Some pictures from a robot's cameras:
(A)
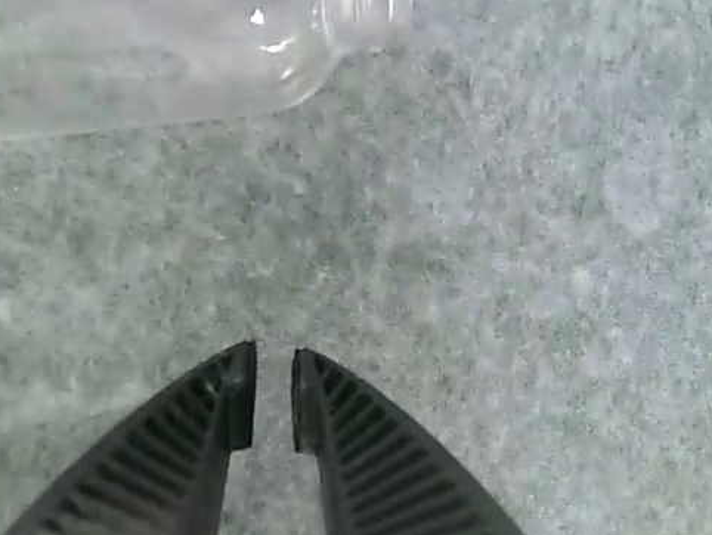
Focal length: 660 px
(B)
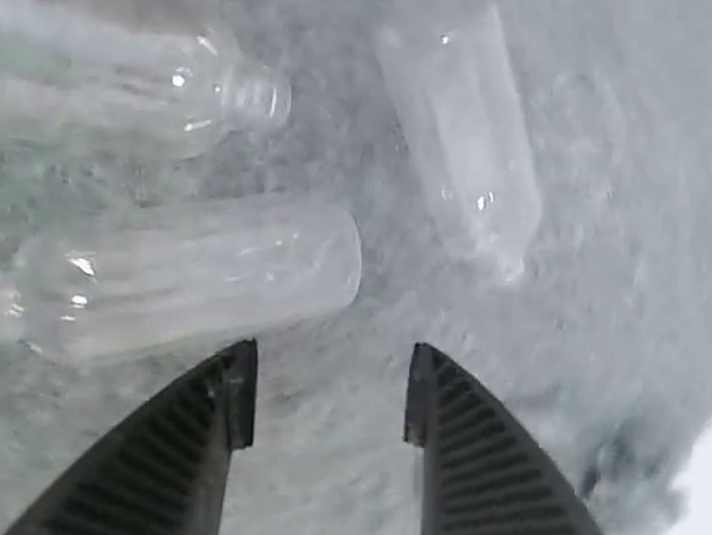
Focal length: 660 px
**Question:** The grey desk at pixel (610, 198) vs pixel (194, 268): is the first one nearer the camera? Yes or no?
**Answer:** no

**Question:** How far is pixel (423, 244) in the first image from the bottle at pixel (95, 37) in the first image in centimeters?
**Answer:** 9.1

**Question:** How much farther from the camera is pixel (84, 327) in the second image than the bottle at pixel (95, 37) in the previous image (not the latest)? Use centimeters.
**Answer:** 5.8

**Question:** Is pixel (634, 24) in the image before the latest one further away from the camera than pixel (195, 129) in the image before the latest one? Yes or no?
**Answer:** yes

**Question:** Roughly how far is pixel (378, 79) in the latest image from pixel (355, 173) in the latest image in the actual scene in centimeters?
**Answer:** 3.5

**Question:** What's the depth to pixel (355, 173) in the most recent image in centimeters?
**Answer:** 24.5

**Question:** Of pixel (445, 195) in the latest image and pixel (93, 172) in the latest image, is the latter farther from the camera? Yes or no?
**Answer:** no

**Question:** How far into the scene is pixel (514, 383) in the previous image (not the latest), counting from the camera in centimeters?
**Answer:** 17.9

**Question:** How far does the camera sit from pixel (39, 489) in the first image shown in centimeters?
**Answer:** 12.9

